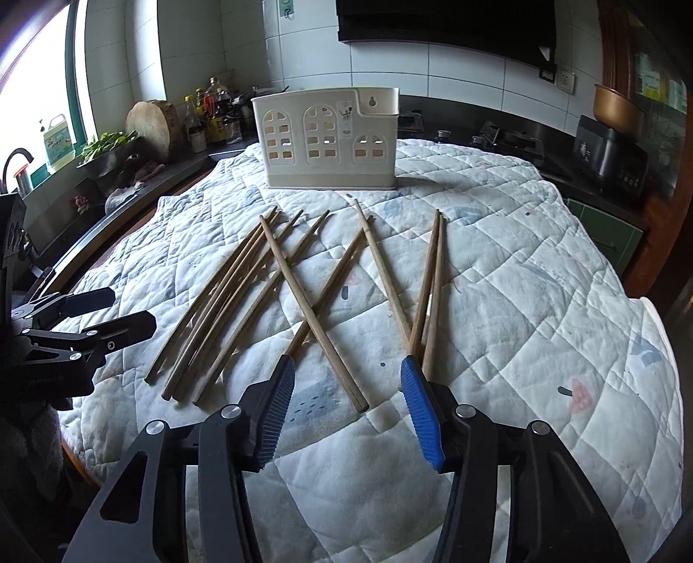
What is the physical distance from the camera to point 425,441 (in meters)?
0.08

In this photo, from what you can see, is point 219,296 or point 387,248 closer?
point 219,296

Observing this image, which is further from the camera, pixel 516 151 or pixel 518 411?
pixel 516 151

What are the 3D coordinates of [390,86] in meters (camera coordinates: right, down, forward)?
(0.194, -0.897, 0.876)

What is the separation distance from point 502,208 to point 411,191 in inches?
5.24

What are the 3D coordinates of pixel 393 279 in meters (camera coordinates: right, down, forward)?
(0.040, -0.013, 0.217)

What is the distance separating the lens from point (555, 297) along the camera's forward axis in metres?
0.19

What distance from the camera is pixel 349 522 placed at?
95 mm

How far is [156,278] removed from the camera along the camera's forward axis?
238mm

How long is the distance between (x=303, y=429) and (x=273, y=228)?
0.720 feet

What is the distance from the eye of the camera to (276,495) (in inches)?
4.16

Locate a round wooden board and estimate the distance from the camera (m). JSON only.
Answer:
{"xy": [152, 126], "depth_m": 0.625}

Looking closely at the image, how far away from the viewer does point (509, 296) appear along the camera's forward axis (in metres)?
0.20

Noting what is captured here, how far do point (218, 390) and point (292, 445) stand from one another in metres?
0.06

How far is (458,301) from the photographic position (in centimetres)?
19.7

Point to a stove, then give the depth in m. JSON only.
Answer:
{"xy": [507, 139], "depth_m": 0.661}

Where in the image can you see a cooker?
(607, 152)

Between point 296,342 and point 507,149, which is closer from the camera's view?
point 296,342

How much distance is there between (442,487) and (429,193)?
1.121 feet

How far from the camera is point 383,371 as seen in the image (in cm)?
15.9
